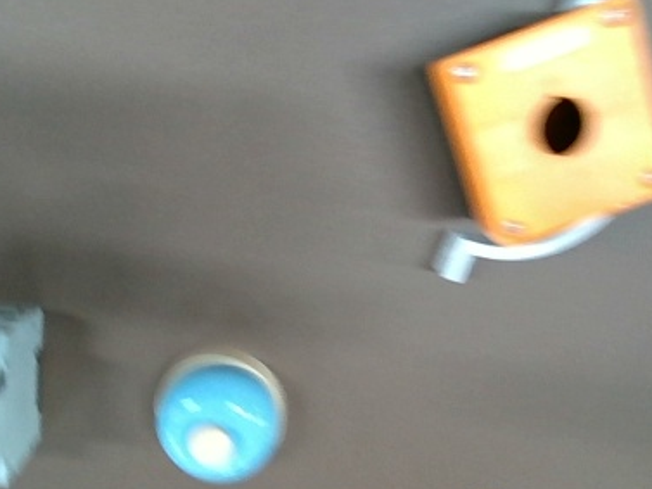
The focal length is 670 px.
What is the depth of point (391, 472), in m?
0.358
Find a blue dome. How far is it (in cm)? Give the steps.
Position in the image: (220, 419)
Endpoints: (220, 349), (220, 482)
Apparent size = 482 − 349 = 133 px
Physical size ≈ 6.3 cm
Depth = focal length × physical size / apparent size = 670 × 6.3 / 133 = 31.7 cm
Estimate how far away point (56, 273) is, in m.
0.329
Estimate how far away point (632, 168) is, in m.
0.257
